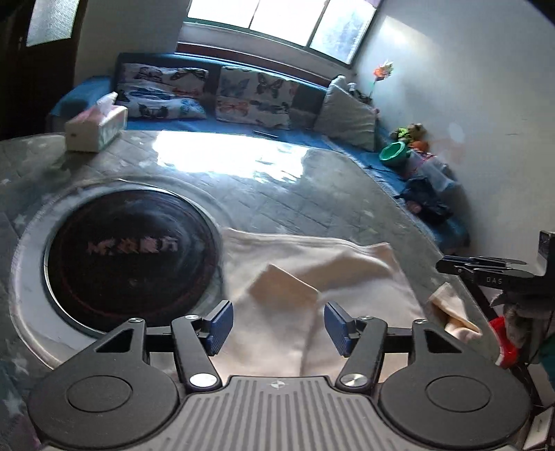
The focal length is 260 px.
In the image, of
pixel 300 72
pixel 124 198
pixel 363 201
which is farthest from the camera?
pixel 300 72

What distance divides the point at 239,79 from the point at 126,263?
5.789 ft

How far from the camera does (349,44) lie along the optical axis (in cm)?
236.0

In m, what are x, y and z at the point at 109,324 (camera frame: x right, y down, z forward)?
(-0.164, 0.079, 0.200)

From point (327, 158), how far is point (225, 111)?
1.234 m

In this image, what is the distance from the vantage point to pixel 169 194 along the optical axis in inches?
14.25

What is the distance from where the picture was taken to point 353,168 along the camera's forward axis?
0.706 metres

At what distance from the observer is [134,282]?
24.4 centimetres

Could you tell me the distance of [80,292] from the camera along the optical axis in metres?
0.207

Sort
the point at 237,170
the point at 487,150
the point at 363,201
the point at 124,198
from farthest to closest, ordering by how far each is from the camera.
the point at 487,150, the point at 363,201, the point at 237,170, the point at 124,198

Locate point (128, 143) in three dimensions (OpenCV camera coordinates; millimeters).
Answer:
(-300, -199, 423)

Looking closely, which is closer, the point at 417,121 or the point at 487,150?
the point at 487,150

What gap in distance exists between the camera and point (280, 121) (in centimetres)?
178.5

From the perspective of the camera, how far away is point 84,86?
3.055 feet

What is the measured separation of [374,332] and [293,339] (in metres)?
0.181

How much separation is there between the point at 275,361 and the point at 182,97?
67.85 inches

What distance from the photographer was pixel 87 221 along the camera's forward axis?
0.888 feet

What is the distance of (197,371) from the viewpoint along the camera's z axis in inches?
2.50

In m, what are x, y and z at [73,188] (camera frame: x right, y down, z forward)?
(-0.315, -0.085, 0.295)

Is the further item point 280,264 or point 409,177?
point 409,177

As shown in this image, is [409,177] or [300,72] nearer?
[409,177]

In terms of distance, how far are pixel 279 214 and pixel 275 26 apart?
274.7 centimetres

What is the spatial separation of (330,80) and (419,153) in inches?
52.05
